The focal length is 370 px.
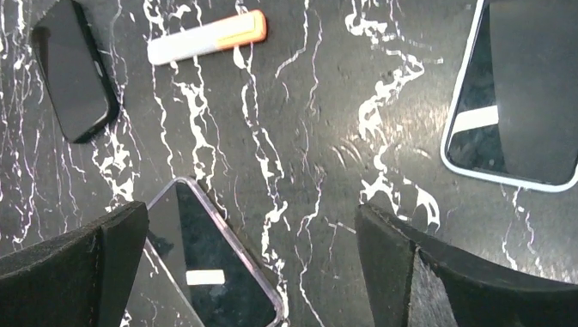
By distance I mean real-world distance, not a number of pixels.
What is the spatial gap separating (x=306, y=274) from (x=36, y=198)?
0.331 m

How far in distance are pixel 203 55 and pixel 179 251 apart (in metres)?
0.177

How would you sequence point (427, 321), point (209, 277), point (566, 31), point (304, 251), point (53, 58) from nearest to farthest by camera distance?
point (427, 321) → point (566, 31) → point (304, 251) → point (209, 277) → point (53, 58)

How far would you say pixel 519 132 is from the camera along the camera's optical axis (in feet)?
0.767

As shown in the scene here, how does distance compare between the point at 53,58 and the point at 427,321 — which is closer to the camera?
the point at 427,321

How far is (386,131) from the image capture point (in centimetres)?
27.3

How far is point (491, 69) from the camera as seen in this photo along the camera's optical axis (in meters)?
0.240

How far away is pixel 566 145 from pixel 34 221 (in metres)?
0.502

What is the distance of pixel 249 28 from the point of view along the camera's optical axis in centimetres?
29.6

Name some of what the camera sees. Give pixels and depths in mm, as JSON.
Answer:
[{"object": "bare black phone", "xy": [74, 67], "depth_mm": 377}, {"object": "pale blue case", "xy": [535, 67], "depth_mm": 231}]

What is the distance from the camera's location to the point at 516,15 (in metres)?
0.236

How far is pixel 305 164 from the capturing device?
0.295 metres

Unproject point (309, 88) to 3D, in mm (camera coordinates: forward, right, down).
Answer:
(295, 16, -59)

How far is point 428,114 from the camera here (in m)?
0.263

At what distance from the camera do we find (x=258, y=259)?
1.015 ft

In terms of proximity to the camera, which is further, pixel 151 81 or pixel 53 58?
pixel 53 58

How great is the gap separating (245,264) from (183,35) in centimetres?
20.5

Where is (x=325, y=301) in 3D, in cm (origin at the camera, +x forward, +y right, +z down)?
(28.7, 2.8, 10.6)
